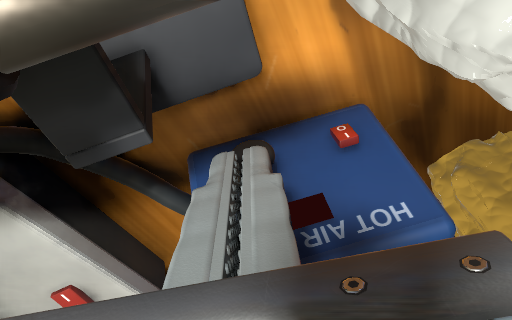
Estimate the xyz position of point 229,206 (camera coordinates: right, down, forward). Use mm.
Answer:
(-9, 16, 129)

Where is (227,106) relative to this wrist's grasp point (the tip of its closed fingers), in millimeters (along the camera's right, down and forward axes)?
(-10, -36, 31)

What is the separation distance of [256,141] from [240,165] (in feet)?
0.059

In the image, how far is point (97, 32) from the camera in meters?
0.074

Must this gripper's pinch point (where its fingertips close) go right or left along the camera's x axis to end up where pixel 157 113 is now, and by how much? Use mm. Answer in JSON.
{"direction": "left", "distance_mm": 48}

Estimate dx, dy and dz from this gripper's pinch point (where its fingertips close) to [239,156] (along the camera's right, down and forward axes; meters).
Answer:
(-0.003, -0.008, 0.011)

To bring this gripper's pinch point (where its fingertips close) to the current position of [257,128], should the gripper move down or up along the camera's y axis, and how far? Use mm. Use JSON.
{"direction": "up", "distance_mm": 25}

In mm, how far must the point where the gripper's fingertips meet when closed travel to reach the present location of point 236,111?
49

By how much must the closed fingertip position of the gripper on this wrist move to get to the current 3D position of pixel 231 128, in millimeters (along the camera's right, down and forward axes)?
(-9, -25, 42)

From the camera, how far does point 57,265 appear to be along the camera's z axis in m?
0.208

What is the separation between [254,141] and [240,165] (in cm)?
1.8

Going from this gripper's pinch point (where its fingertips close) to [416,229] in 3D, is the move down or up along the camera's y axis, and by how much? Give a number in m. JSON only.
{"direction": "down", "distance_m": 0.024}

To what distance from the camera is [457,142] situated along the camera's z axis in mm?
282

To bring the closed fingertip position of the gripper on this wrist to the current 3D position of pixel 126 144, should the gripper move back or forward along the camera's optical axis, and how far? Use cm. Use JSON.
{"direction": "back", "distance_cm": 5.1}

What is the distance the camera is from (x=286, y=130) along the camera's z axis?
225 millimetres

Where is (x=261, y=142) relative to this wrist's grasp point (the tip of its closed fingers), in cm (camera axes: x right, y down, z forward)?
(0.9, -1.5, 1.6)

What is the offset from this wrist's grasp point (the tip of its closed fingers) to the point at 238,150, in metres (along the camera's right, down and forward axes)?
(-0.003, -0.011, 0.014)

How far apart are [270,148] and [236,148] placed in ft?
0.060

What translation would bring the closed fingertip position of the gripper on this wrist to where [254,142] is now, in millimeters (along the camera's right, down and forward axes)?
(5, -15, 17)

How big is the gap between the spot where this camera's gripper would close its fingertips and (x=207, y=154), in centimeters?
4.5
